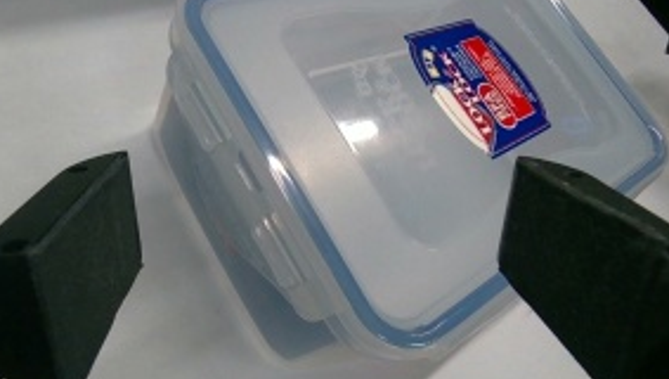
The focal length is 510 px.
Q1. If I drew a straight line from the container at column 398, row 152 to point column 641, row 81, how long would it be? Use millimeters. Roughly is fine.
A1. Looks like 366 millimeters.

